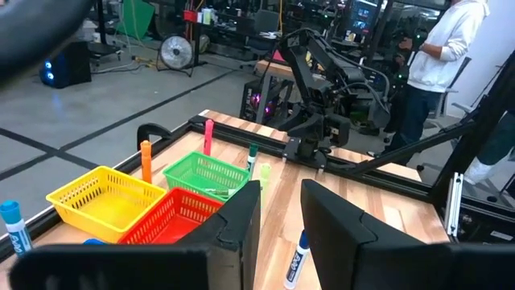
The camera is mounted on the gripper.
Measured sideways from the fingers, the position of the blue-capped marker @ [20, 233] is 0.316 meters to the left.
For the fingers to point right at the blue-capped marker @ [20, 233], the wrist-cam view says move down.
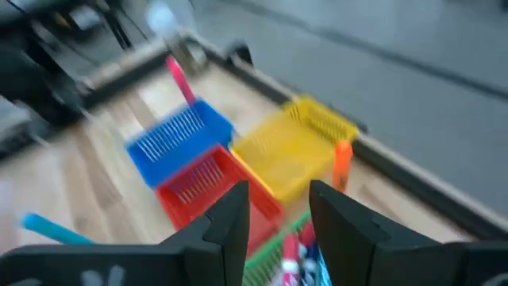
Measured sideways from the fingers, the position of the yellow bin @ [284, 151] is 0.037 meters to the right.
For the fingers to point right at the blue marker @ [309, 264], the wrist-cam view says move down.
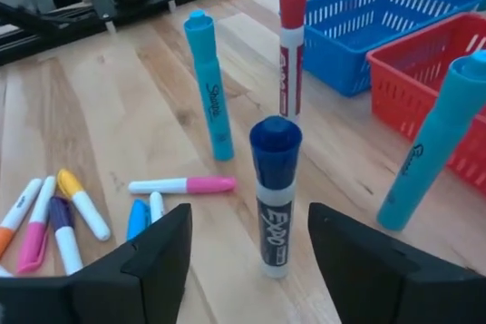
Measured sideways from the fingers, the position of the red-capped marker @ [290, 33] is 0.037 meters to the right.
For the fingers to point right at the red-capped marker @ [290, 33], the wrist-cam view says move up.
